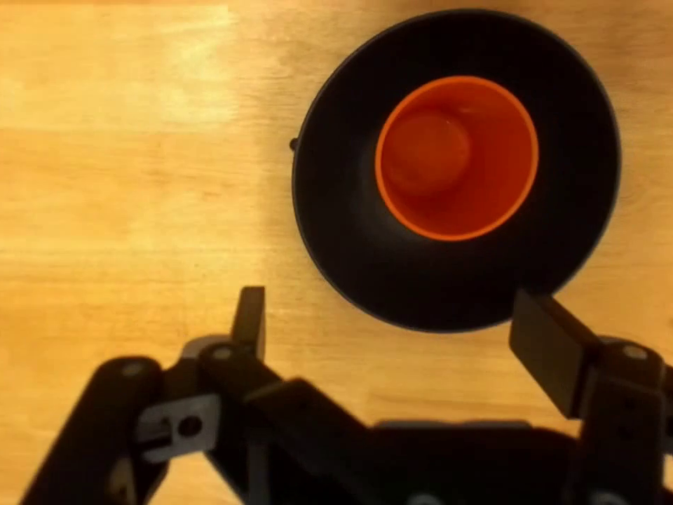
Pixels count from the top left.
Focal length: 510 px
bowl position in the image: (442, 287)
distance the cup seen at (456, 158) to point (532, 414): 7.9 in
point (87, 102) z distance from camera: 13.2 in
